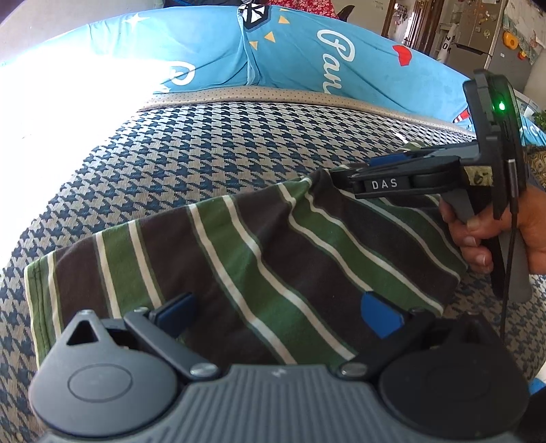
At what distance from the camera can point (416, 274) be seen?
0.18m

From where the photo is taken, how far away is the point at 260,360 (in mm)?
126

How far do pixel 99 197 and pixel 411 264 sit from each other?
28.6 centimetres

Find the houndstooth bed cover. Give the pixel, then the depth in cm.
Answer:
(204, 146), 26.7 cm

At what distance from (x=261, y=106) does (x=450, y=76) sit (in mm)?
536

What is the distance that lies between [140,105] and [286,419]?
43.1 centimetres

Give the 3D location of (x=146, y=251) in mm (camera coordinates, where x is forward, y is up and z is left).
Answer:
(161, -11, 93)

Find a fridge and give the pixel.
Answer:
[477, 34]

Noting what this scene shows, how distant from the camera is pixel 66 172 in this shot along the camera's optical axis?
212 mm

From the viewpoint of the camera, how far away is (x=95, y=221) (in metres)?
0.18

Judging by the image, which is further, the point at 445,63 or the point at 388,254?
the point at 445,63

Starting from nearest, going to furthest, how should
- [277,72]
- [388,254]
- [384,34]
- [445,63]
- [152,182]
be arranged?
1. [388,254]
2. [152,182]
3. [277,72]
4. [445,63]
5. [384,34]

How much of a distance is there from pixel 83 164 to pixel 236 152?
0.19m

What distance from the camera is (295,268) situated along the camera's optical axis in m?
0.17

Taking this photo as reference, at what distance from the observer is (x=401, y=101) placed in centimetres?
46.5

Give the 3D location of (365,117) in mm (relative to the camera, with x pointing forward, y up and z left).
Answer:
(400, 208, -153)

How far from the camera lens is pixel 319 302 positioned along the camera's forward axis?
0.16 meters

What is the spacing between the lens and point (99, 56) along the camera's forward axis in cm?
26.4

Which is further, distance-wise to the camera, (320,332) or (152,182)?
(152,182)
